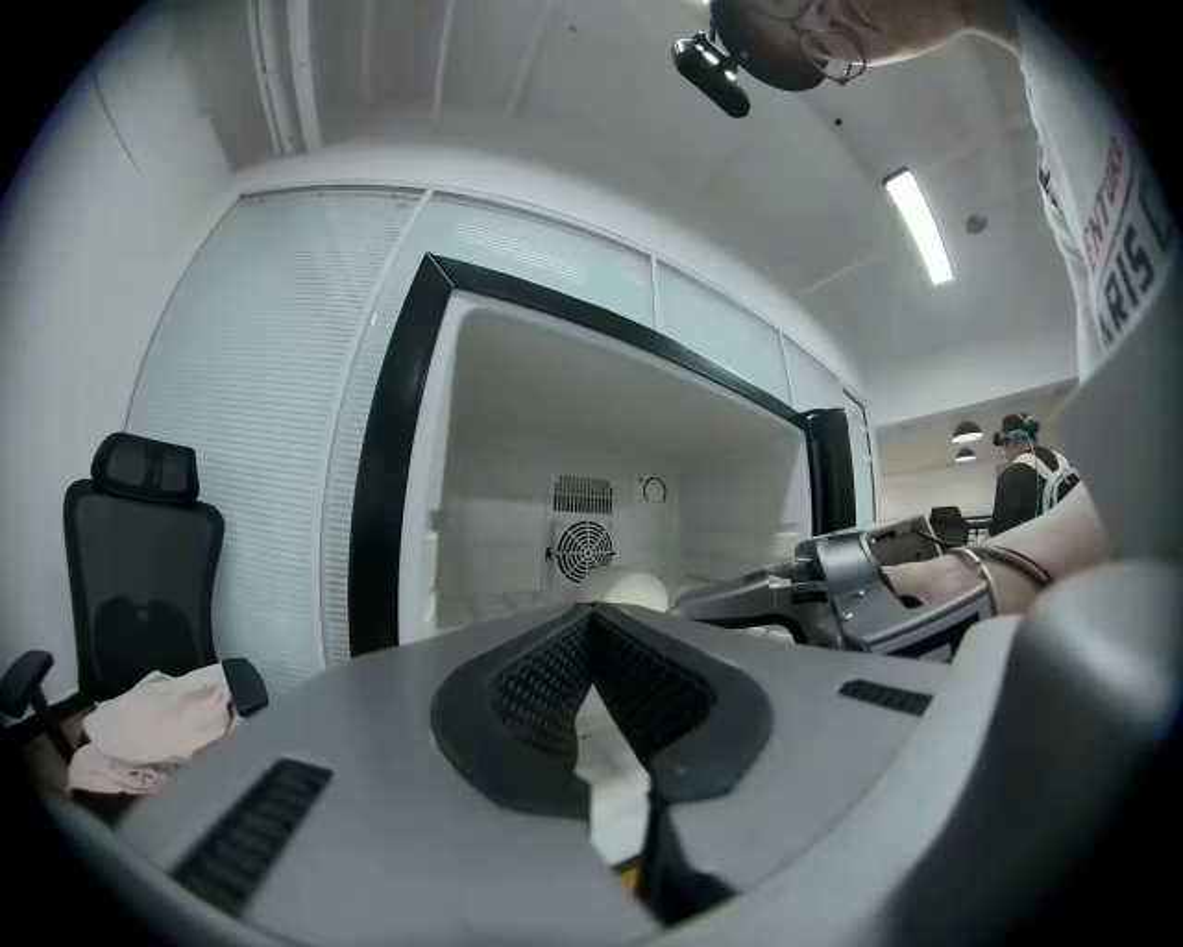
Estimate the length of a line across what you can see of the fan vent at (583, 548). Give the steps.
True span ≈ 7.8 cm
Edge pixels: (557, 563), (609, 534)
Apparent span = sqrt((609 - 557)^2 + (563 - 534)^2) = 60 px
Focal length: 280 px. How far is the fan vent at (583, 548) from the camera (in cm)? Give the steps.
Depth = focal length * true span / apparent span = 280 * 7.8 / 60 = 36.4 cm
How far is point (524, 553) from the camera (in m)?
0.319
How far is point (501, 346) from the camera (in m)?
0.148
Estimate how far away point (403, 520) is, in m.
0.100
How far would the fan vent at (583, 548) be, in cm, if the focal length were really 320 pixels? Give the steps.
Depth = focal length * true span / apparent span = 320 * 7.8 / 60 = 41.6 cm
